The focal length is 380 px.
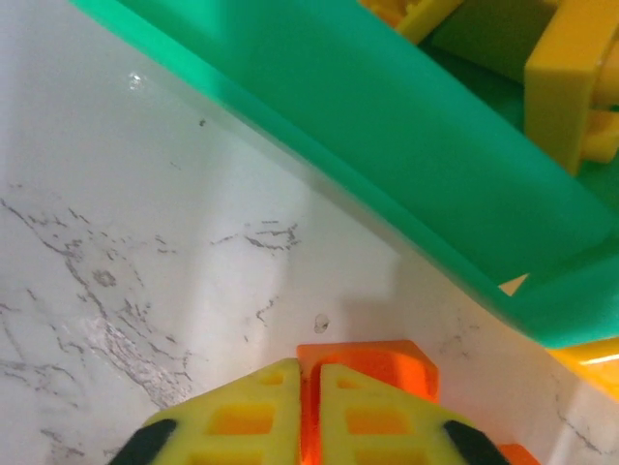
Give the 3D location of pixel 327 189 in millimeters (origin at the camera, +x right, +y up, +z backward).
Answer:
(5, 12, -99)

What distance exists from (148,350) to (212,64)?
0.07 m

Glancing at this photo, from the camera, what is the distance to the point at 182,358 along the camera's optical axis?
10.0 cm

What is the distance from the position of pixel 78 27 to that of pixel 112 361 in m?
0.08

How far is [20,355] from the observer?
9.7 centimetres

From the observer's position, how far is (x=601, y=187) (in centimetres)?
7.0

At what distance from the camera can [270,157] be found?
0.10 meters

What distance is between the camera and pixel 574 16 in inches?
2.40

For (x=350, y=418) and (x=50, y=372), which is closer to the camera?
(x=350, y=418)

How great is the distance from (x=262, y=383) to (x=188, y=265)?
0.04m

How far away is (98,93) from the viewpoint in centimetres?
9.3

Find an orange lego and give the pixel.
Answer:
(373, 359)

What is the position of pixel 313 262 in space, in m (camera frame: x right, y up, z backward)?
(0.001, -0.007, -0.100)

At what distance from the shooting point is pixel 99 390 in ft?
0.33

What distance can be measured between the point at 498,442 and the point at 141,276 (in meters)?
0.11

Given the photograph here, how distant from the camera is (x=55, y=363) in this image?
98 mm

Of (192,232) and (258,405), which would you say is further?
(192,232)

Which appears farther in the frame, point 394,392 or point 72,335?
point 72,335
